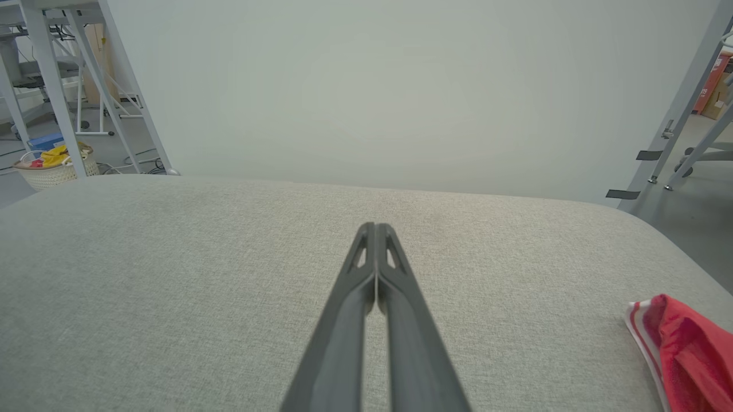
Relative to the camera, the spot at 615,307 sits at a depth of 25.5 cm.
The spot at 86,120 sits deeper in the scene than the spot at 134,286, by 195.9 cm.
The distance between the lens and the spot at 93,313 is 25.3 cm.
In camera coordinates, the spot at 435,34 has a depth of 49.7 cm.
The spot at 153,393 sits 19.8 cm from the camera.
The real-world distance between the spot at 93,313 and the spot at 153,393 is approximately 11.9 cm.
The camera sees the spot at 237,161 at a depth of 75.0 cm.
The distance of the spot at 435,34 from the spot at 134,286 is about 57.3 cm.
